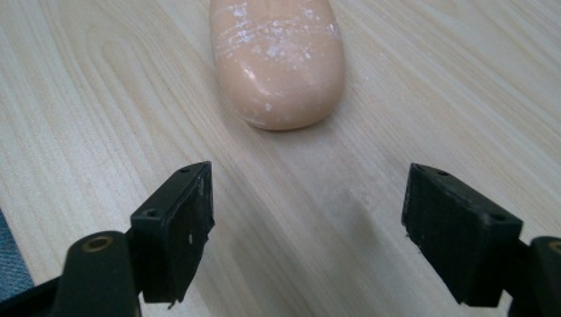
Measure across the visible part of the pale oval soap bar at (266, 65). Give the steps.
Physical size ≈ 5.5 cm
Edge pixels: (216, 65), (344, 65)
Size in the image = 344 − 216 = 128 px
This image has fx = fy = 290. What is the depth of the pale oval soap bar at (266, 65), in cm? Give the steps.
Distance = focal length × physical size ÷ size in the image = 290 × 5.5 ÷ 128 = 12.5 cm
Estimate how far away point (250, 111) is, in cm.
11.7
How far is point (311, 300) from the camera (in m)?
0.112
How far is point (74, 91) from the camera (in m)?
0.138
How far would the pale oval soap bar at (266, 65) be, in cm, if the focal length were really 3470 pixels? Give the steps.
Distance = focal length × physical size ÷ size in the image = 3470 × 5.5 ÷ 128 = 149.1 cm
